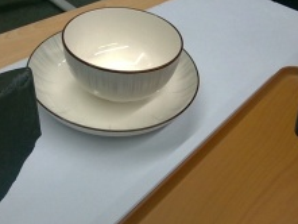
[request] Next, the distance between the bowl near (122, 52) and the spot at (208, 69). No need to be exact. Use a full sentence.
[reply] From the bowl near (122, 52) to the spot at (208, 69) it is 12 cm.
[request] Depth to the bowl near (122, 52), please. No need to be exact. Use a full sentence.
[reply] The z-distance from the camera to the bowl near (122, 52) is 34 cm.
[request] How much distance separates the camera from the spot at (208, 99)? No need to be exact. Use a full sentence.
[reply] The distance from the camera to the spot at (208, 99) comes out to 34 cm.
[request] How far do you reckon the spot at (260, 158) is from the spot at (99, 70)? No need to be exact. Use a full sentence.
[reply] The vector from the spot at (260, 158) to the spot at (99, 70) has a length of 17 cm.
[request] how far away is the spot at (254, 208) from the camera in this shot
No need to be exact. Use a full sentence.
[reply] Along the camera's viewing axis, the spot at (254, 208) is 25 cm out.
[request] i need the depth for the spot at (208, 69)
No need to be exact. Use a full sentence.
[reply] Measured from the camera, the spot at (208, 69) is 38 cm away.
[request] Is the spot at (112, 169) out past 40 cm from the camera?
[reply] No
